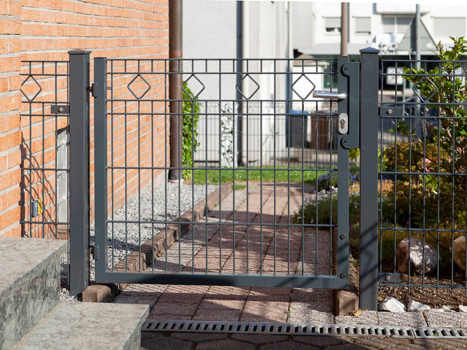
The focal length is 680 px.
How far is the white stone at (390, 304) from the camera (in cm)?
491.4
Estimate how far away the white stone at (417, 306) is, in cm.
490.2
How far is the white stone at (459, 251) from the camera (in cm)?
566.8
